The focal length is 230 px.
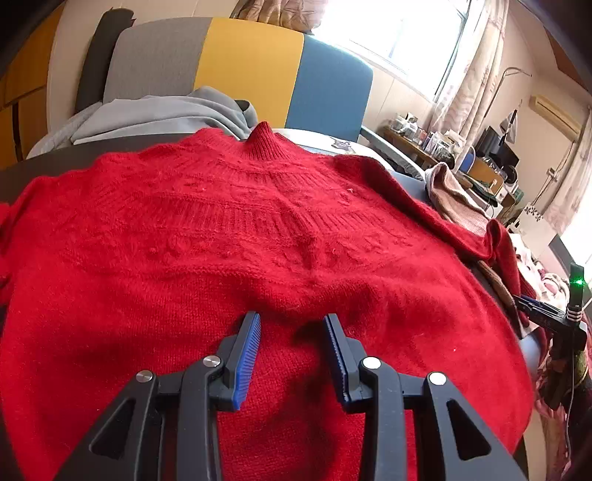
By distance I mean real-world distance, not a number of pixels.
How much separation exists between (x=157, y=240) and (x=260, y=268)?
7.4 cm

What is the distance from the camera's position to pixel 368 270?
0.165 metres

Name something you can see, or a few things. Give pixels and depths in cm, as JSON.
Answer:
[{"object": "red knitted sweater", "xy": [278, 241], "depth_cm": 16.6}, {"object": "grey garment", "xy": [159, 115], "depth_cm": 44.8}]

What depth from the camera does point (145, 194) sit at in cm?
15.8

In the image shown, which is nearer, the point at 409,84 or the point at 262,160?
the point at 262,160

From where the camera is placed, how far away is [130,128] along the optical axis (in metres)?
0.400

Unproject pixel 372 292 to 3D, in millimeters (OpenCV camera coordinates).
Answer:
(48, 21, 129)

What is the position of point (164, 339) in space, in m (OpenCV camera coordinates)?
(-0.062, 0.040, 0.094)

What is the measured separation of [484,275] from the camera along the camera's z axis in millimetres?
279

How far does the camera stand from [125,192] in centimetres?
15.3

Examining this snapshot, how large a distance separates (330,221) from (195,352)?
0.505 ft

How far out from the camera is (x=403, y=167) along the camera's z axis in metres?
0.761

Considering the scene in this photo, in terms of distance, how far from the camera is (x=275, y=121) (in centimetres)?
77.4

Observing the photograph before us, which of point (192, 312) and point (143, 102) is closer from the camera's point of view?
point (192, 312)

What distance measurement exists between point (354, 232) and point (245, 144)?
0.646 feet

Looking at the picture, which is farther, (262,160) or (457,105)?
(457,105)

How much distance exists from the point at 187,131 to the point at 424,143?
4.289 feet

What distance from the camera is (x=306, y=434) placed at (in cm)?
8.2
